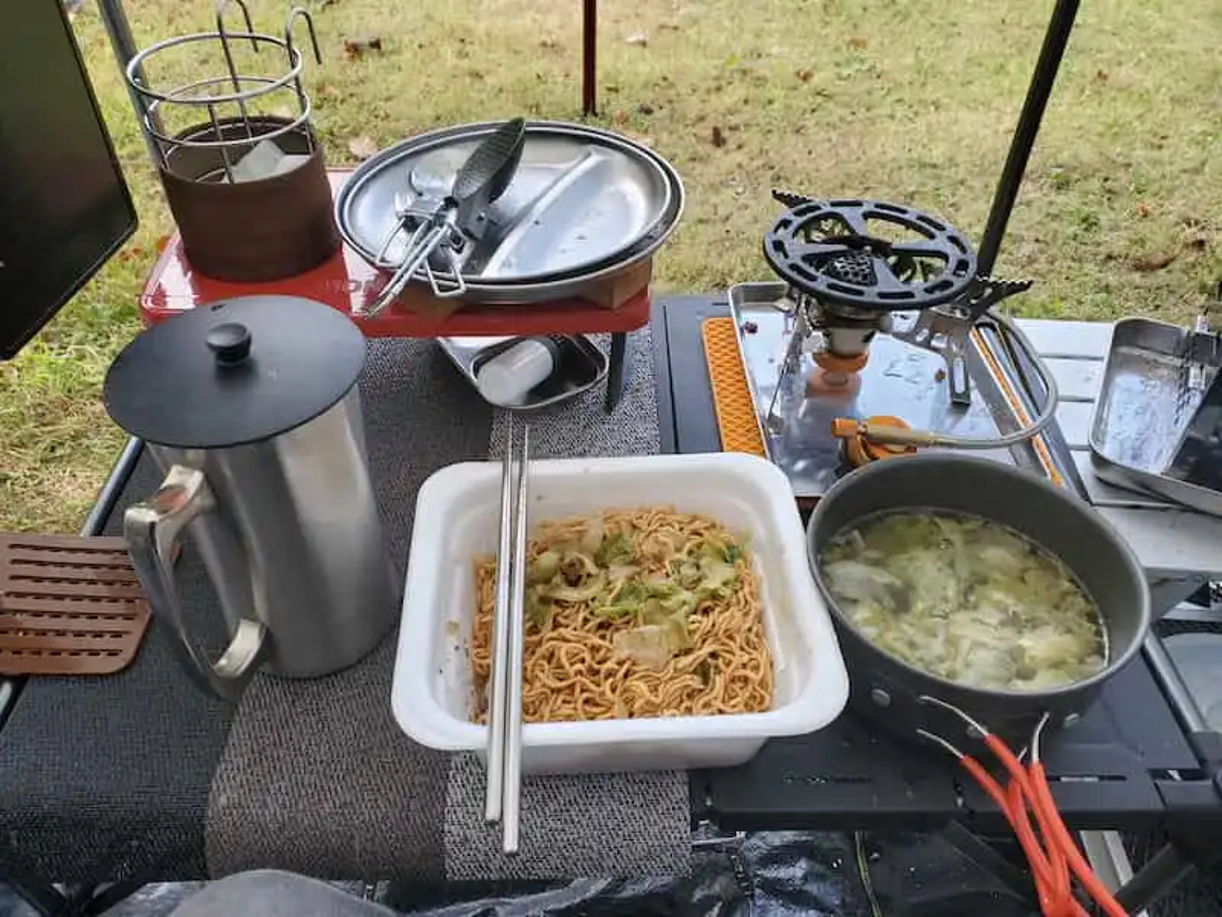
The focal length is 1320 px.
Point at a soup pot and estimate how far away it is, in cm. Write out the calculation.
Location: (1024, 517)
Edge pixels: (807, 529), (1140, 645)
Size in the image = √((1140 - 807)² + (645 - 529)²) = 353 px
Actual size ≈ 17.3 cm
Depth = focal length · actual size / size in the image = 1320 · 17.3 / 353 = 64.7 cm
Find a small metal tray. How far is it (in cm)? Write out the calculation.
Location: (877, 393)
Edge pixels: (746, 369), (1033, 451)
Size in the image = √((1033 - 746)² + (451 - 369)²) = 298 px
Actual size ≈ 18.4 cm
Depth = focal length · actual size / size in the image = 1320 · 18.4 / 298 = 81.5 cm
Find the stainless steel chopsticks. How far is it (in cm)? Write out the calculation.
Location: (509, 647)
Edge pixels: (503, 848), (512, 414)
Size in the image = √((512 - 503)² + (848 - 414)²) = 434 px
Actual size ≈ 19.2 cm
Depth = focal length · actual size / size in the image = 1320 · 19.2 / 434 = 58.4 cm
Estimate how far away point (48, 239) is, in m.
0.710
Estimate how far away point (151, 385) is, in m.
0.547
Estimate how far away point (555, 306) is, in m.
0.751
